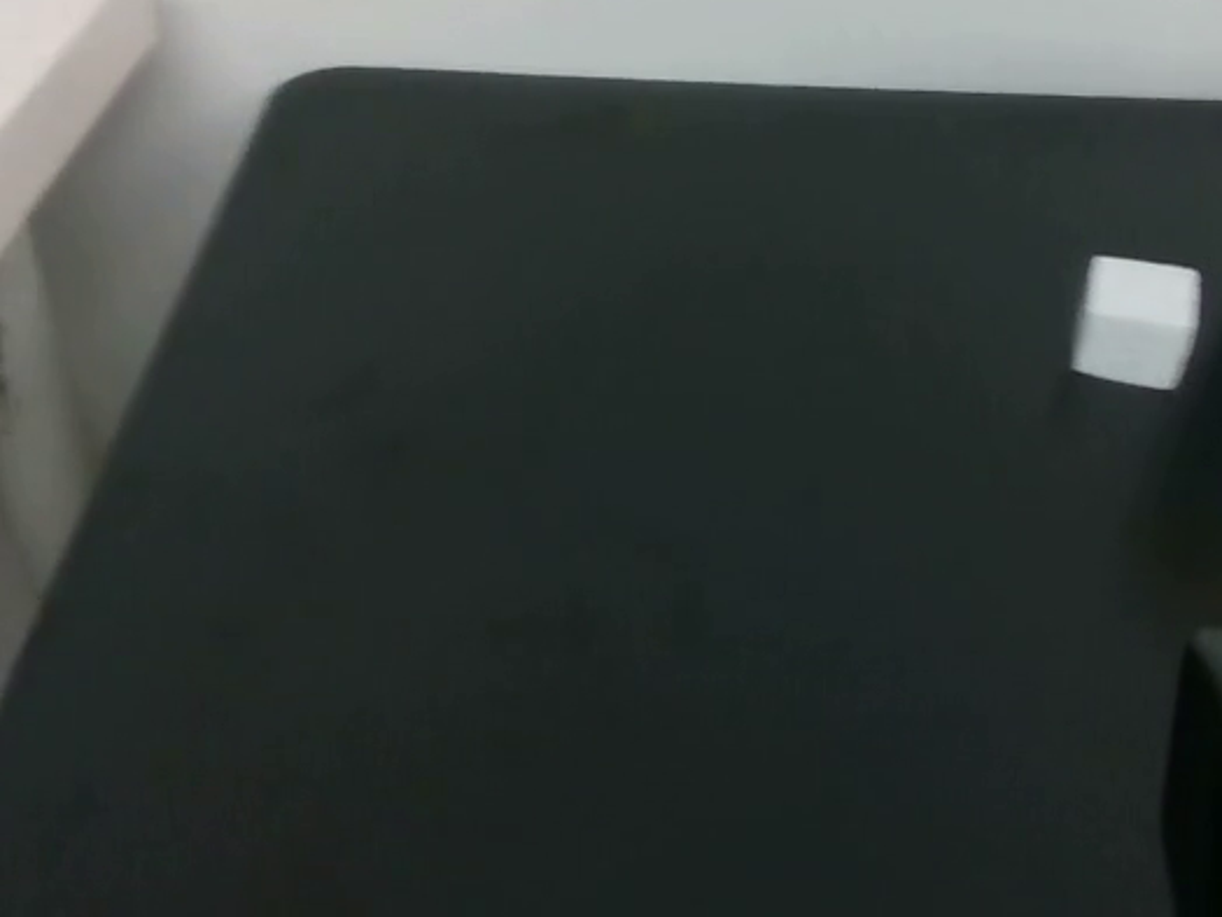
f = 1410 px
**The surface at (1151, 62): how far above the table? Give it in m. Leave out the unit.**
0.015

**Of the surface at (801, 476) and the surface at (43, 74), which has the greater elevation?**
surface at (43, 74)

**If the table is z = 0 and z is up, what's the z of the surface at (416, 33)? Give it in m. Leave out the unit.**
0.016

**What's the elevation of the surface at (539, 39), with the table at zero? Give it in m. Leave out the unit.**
0.016

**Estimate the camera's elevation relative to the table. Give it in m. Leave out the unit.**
0.297

